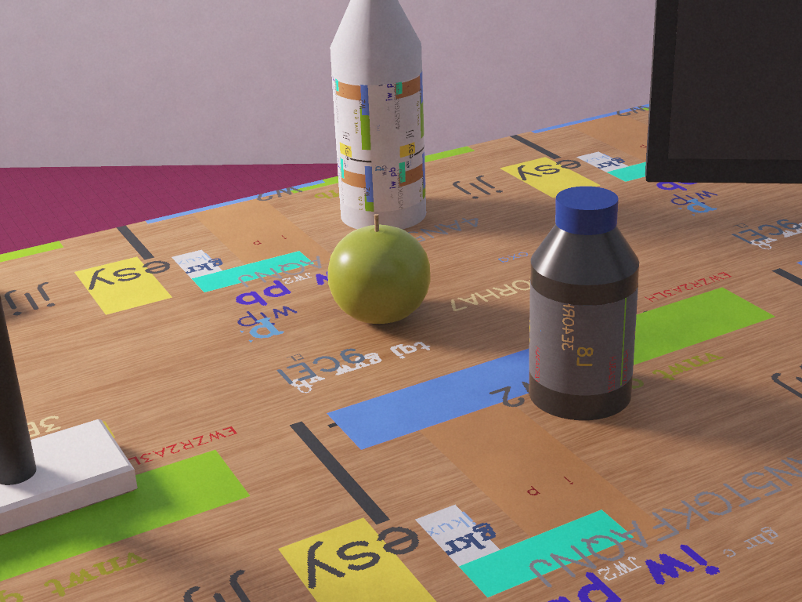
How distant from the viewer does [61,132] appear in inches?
123.19

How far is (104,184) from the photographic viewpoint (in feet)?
10.014

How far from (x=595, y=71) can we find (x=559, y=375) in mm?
2468

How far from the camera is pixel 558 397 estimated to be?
620 millimetres

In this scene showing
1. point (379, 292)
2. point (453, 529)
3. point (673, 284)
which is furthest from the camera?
point (673, 284)

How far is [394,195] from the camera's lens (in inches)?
32.54

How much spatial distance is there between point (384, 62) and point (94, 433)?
0.317 metres

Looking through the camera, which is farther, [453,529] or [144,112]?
[144,112]

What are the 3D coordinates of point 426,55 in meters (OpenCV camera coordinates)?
(0.062, -0.598, 2.982)

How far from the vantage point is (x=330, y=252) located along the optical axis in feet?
2.663

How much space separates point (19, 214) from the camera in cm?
290.2

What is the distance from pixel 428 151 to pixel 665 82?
101.56 inches

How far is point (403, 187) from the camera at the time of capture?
2.713 ft

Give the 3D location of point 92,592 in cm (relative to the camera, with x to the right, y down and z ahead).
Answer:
(-13.1, 12.3, 51.9)

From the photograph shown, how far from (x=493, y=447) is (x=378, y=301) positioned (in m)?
0.127

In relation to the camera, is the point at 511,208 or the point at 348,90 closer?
the point at 348,90

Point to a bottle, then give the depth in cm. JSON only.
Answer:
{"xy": [583, 310], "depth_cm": 59.3}

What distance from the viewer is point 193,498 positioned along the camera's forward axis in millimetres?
575
